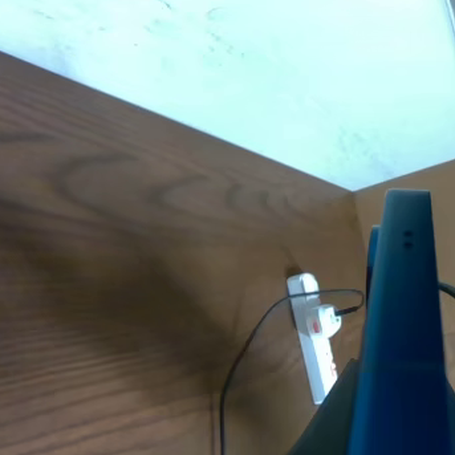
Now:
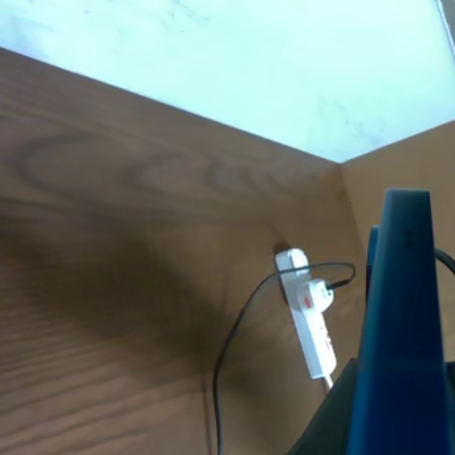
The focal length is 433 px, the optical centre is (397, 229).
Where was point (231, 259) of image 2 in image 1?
[245, 280]
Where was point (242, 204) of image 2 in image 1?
[258, 227]
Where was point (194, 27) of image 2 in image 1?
[230, 60]
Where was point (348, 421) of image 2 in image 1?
on the gripper
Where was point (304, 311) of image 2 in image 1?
[312, 335]
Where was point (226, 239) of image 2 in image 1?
[241, 260]
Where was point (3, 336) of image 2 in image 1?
[30, 344]
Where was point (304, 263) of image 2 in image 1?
[314, 288]
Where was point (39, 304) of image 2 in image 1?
[64, 314]
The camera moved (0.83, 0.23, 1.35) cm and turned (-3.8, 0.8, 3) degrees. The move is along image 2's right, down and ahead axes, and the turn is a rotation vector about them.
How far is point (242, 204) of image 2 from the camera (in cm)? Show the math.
Same point in image 1: (258, 227)
Lens distortion: small
Without the rotation = (258, 227) rotated by (3.8, -0.8, -3) degrees = (250, 206)
Shift in x = 250 - 242 = 8 px, too small to triangulate
Depth ~ 64.5 cm
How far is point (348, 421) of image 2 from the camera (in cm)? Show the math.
Same point in image 1: it moves with the camera, so can't triangulate
Depth ~ 6.5 cm
